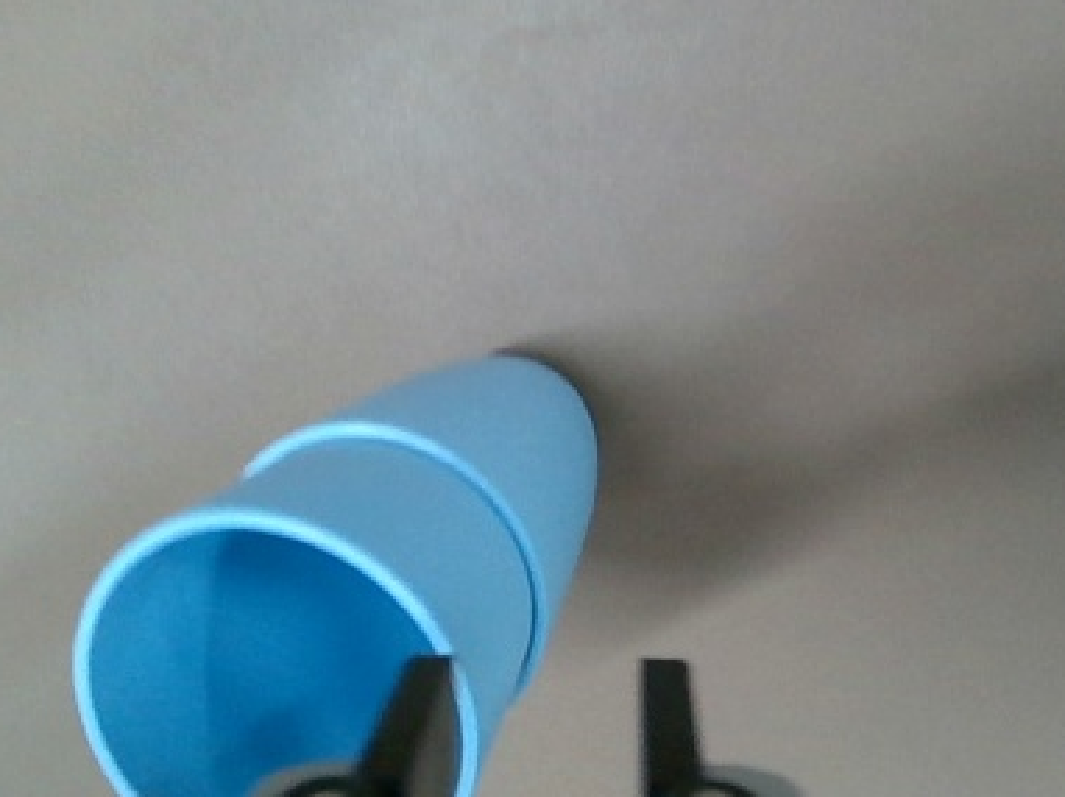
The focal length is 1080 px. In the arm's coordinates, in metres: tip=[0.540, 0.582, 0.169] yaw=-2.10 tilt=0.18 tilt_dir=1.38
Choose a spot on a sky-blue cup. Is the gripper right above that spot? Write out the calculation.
Sky-blue cup: pixel (408, 525)
Where the gripper would land: (678, 428)
Offset right in the picture ≈ -0.032 m
Offset up in the picture ≈ 0.021 m, after correcting for the viewing angle (in raw pixels, the point is below the landing spot)
Picture right, in the arm's axes = (cos(yaw), sin(yaw)) = (cos(-2.10), sin(-2.10)) = (-0.505, -0.863)
Picture up, in the arm's axes = (-sin(yaw), cos(yaw)) = (0.863, -0.505)
Move = offset right * picture right + offset up * picture up = -0.032 * (-0.505, -0.863) + 0.021 * (0.863, -0.505) = (0.034, 0.017) m
New position = tip + move = (0.540, 0.582) + (0.034, 0.017) = (0.574, 0.599) m
Distance to move = sqrt(0.034^2 + 0.017^2) = 0.038 m
Lined up (within 0.02 m)? 0.038 >= 0.02, so no
